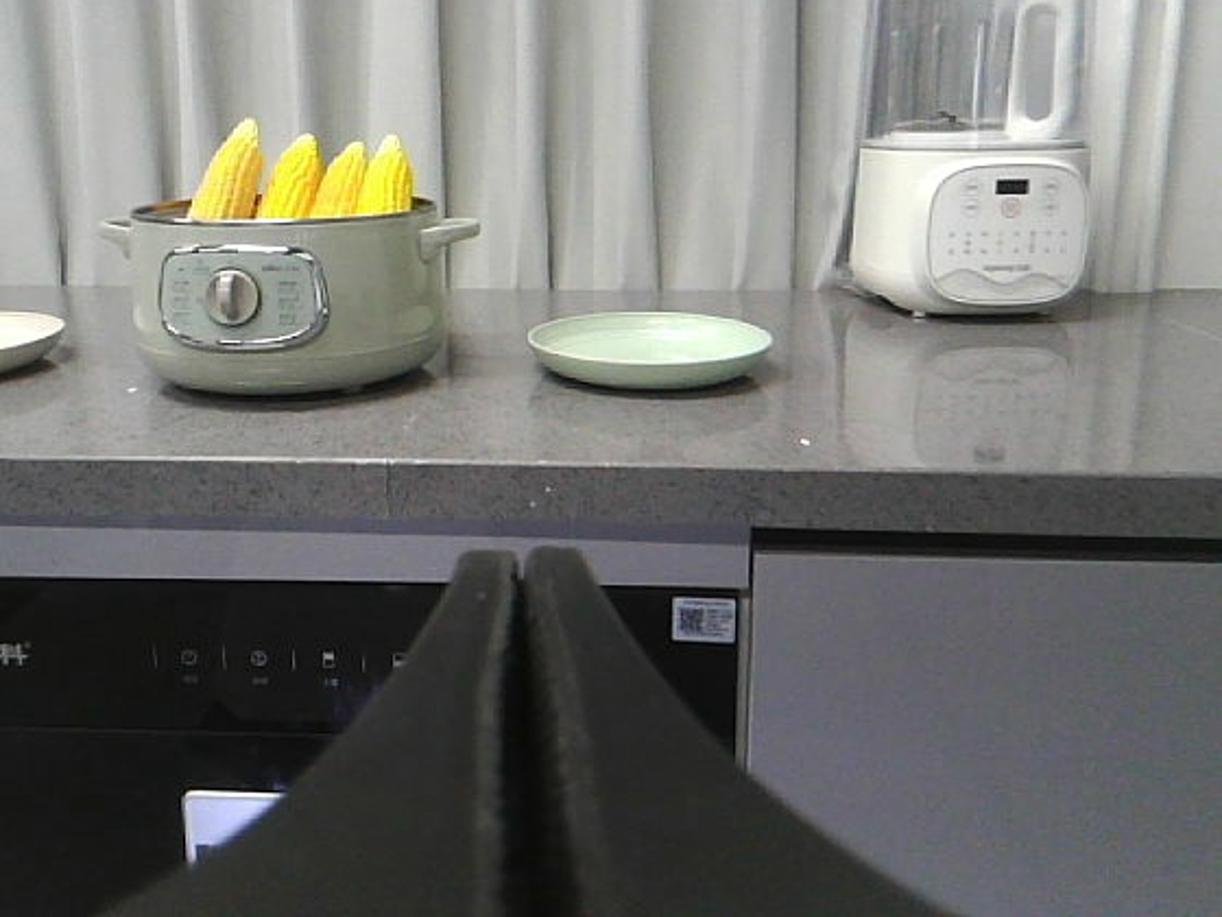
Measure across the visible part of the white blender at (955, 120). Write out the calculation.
Physical size ≈ 21.1 cm
Edges: (866, 118), (1084, 124)
Size in the image = √((1084 − 866)² + (124 − 118)²) = 218 px
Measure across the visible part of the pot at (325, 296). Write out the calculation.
Physical size ≈ 22.7 cm
Edges: (134, 298), (444, 296)
Size in the image = √((444 − 134)² + (298 − 296)²) = 310 px
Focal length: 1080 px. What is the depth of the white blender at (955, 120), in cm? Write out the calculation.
Depth = focal length × physical size ÷ size in the image = 1080 × 21.1 ÷ 218 = 104.5 cm
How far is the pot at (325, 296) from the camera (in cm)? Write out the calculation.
Depth = focal length × physical size ÷ size in the image = 1080 × 22.7 ÷ 310 = 79.1 cm
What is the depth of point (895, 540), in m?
0.669
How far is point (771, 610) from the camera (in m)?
0.680
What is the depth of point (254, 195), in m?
0.906
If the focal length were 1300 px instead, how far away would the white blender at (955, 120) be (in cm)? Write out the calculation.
Depth = focal length × physical size ÷ size in the image = 1300 × 21.1 ÷ 218 = 125.8 cm
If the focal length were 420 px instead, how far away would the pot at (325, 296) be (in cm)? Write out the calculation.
Depth = focal length × physical size ÷ size in the image = 420 × 22.7 ÷ 310 = 30.8 cm
